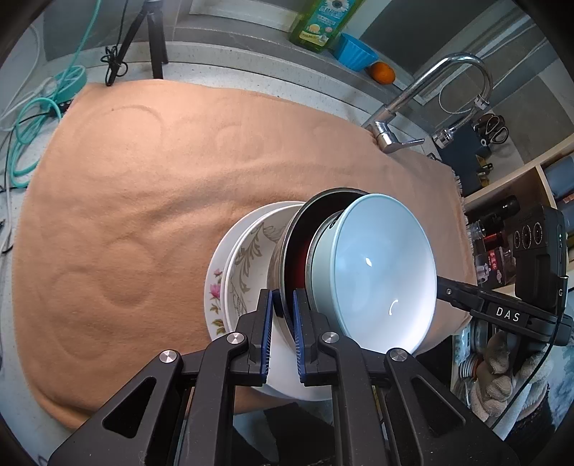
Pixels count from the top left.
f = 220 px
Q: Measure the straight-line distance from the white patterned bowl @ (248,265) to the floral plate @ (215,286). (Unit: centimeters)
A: 3.4
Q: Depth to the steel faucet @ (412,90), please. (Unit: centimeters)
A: 28.8
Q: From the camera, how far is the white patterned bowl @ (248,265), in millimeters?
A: 177
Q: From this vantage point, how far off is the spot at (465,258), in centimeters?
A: 45.0
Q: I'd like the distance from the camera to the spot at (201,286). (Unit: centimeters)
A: 19.2
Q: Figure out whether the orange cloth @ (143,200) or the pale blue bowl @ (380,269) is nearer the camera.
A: pale blue bowl
